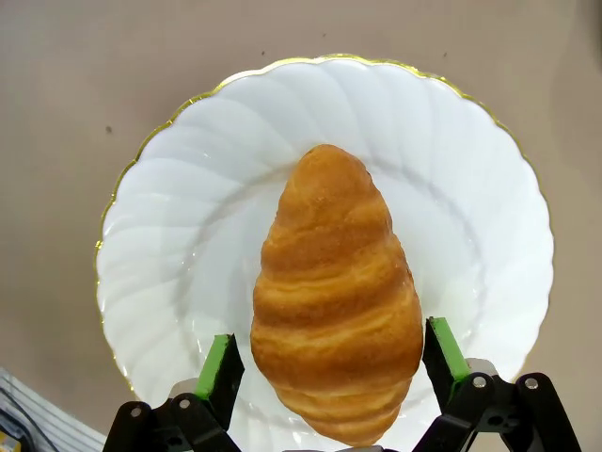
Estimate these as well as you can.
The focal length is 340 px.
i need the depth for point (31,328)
15.5 cm
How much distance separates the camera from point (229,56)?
12.4 cm
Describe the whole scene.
A golden-brown croissant sits on a white plate with a scalloped, gold-trimmed rim, on a plain beige-brown surface. Two black gripper fingers with green pads reach in from the bottom, one on each side of the croissant. Part of a white object and some dark cabling are visible in the lower left corner.
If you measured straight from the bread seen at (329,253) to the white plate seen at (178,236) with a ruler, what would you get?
6.4 cm
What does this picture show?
It shows a robot gripper with its open fingers on either side of a croissant on a white plate with a gold rim.
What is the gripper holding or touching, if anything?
It is around a croissant, possibly touching it.
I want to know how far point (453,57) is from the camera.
12.7 cm
